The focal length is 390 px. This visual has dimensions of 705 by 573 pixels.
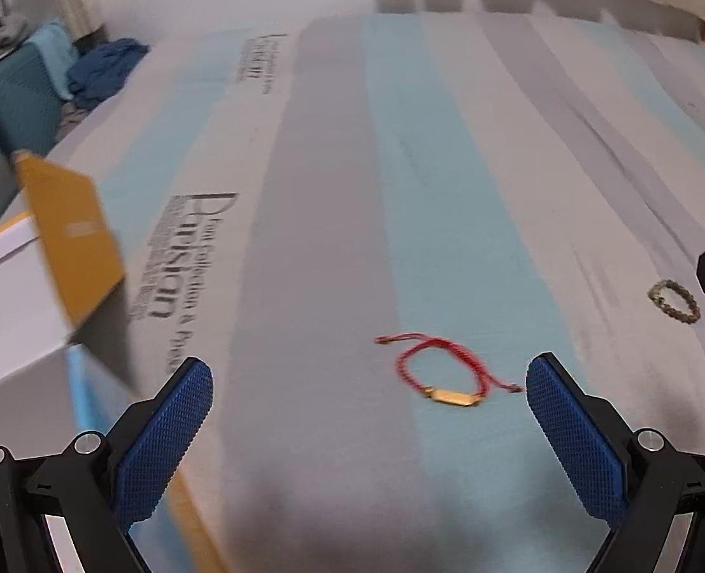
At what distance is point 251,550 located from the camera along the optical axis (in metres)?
0.219

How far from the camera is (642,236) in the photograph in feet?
1.196

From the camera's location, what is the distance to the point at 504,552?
0.669ft

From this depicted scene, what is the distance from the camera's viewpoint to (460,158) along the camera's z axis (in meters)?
0.482

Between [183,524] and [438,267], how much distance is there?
1.001 ft

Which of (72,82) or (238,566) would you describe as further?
(72,82)

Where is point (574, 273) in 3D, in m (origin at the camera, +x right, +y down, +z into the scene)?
(0.220, -0.010, 0.344)

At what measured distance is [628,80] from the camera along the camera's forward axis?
626 millimetres

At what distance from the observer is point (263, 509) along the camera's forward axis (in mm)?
238

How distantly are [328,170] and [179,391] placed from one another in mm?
426

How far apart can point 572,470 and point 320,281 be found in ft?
0.996

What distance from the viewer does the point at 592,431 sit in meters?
0.073

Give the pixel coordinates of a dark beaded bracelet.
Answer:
[674,300]

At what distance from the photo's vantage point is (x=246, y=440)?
0.271 meters

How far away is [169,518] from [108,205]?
46.4 centimetres

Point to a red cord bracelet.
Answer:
(445,372)

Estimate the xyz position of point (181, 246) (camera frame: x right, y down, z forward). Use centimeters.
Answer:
(-19.6, -4.3, 41.6)

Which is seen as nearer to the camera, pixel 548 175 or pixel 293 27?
pixel 548 175

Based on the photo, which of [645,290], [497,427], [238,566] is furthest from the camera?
[645,290]
